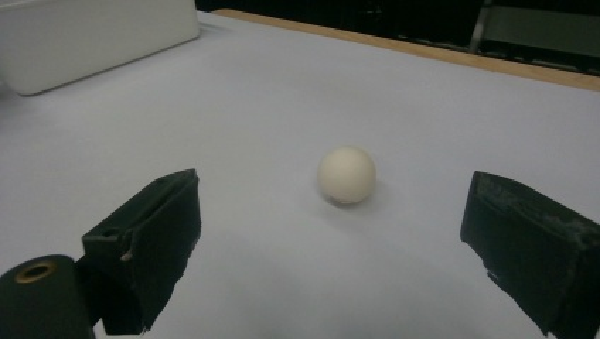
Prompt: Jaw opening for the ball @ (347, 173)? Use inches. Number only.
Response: 1.5

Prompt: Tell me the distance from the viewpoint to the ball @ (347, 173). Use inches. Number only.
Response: 7.7

